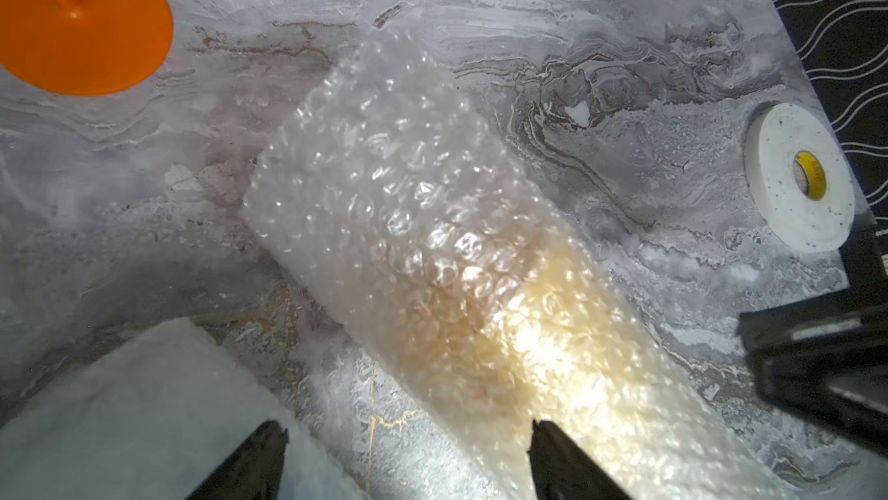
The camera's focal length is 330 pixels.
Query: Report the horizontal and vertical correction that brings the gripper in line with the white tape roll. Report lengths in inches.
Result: 13.3 in to the right / 1.7 in up.
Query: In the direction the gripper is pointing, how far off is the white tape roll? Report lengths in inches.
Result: 9.3 in.
